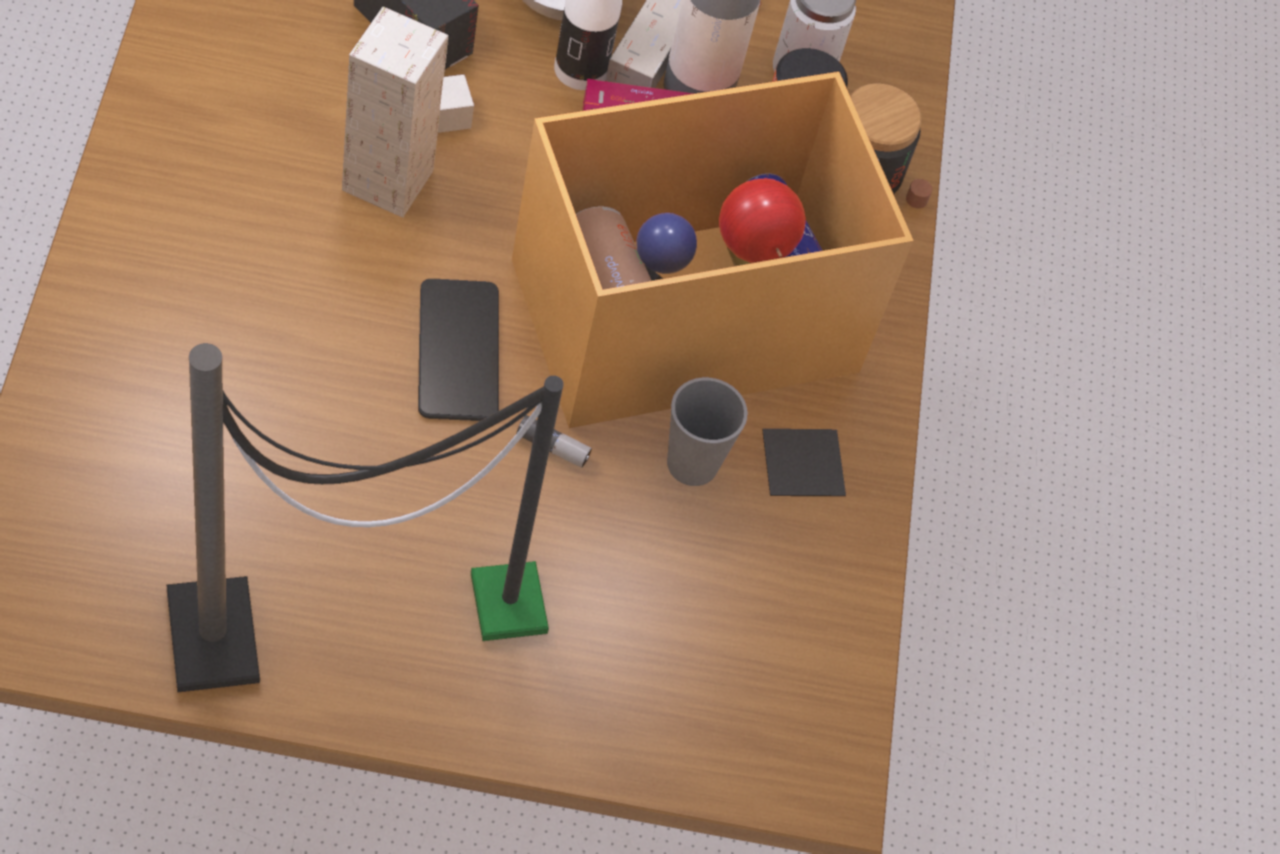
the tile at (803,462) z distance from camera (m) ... 2.2
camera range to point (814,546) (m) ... 2.2
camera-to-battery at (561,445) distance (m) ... 2.2
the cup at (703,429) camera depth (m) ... 2.2
